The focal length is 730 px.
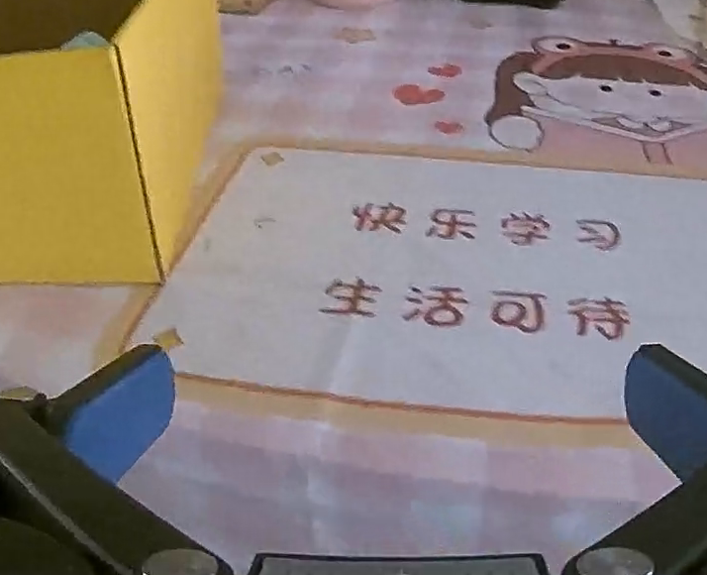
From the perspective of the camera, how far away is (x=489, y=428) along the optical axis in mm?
271

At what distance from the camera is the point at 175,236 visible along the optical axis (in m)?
0.37

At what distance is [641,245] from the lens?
351mm

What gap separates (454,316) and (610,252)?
92 millimetres

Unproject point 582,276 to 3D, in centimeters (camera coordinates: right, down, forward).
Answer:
(10.7, -0.4, 33.7)

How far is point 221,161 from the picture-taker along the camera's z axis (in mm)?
428

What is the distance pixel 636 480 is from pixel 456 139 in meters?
0.26

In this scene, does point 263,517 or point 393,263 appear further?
point 393,263

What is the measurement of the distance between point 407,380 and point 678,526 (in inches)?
9.04

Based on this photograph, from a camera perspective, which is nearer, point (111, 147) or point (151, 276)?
point (111, 147)

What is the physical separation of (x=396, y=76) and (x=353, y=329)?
0.26 m

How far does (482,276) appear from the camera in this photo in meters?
0.34

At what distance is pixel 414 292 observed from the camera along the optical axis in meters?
0.33

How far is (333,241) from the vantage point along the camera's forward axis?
1.193 ft

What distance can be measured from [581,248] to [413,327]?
0.330ft

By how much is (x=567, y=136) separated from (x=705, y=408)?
1.220ft

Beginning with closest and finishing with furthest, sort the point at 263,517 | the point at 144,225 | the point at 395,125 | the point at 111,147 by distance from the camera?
the point at 263,517 < the point at 111,147 < the point at 144,225 < the point at 395,125

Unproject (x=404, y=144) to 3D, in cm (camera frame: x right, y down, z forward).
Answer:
(3.0, -8.5, 43.7)

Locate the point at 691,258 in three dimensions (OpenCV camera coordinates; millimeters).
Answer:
(167, -11, 341)

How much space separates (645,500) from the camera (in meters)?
0.24

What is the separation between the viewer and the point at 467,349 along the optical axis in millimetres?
304

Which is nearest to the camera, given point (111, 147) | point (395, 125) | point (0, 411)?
point (0, 411)

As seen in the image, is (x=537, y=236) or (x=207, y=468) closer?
(x=207, y=468)
